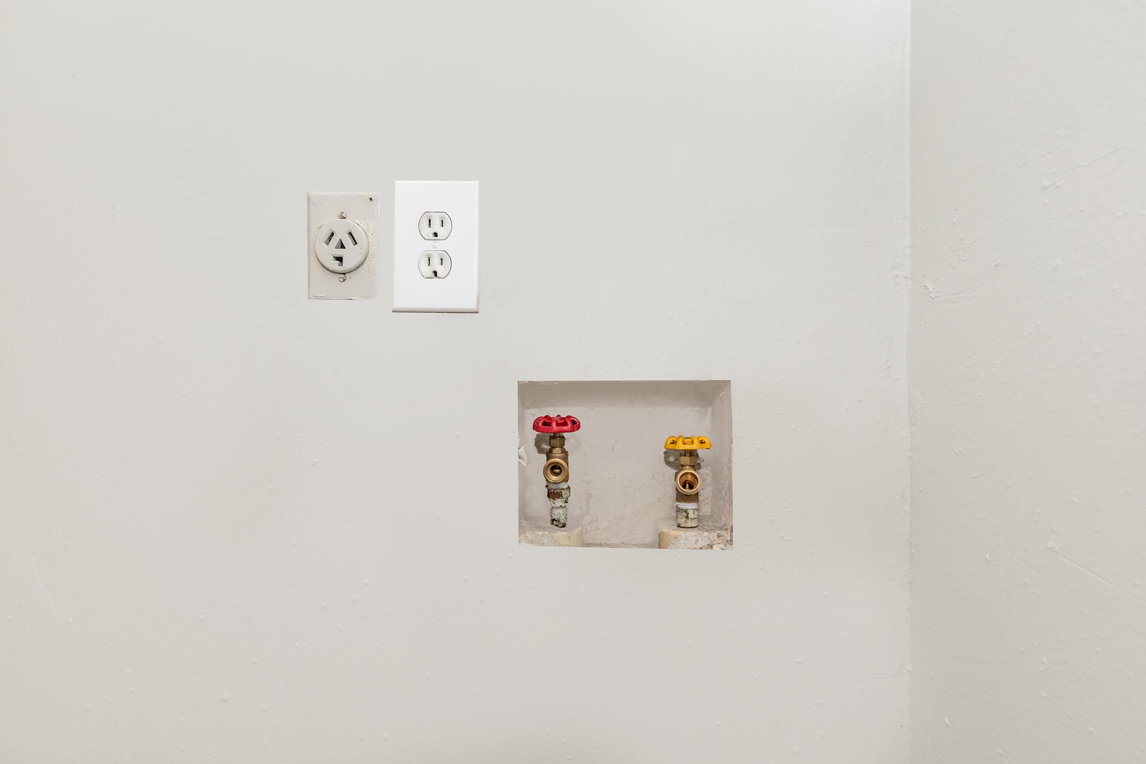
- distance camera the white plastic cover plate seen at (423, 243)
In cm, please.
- Roughly 76 centimetres
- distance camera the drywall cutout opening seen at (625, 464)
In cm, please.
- Roughly 78 centimetres
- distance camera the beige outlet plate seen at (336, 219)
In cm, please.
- Roughly 76 centimetres
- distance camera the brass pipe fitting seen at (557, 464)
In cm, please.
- Roughly 76 centimetres
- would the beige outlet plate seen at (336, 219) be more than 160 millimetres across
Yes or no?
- No
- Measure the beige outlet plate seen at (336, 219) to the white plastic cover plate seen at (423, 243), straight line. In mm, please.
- Roughly 94 millimetres
